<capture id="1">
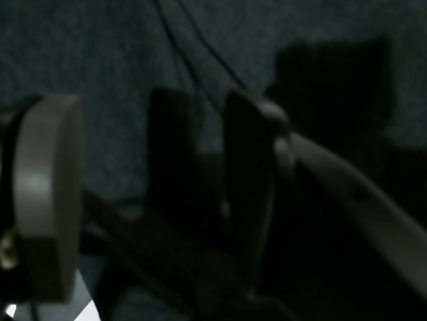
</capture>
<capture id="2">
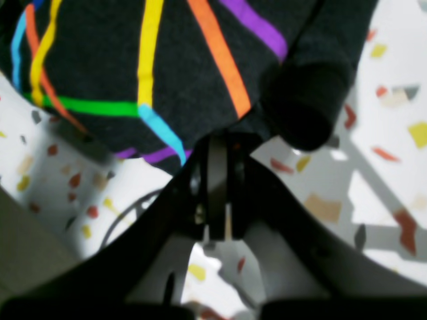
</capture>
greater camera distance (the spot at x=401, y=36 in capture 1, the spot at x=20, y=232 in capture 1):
spot at x=401, y=36 in capture 1
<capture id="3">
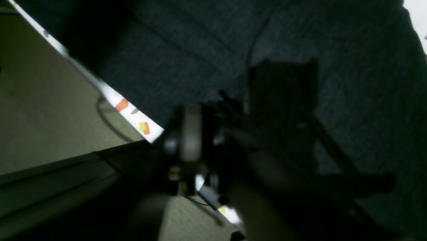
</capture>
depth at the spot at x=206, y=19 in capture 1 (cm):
22.4
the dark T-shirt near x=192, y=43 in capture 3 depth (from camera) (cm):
18.8
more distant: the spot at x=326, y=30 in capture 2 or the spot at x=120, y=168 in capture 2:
spot at x=120, y=168 in capture 2
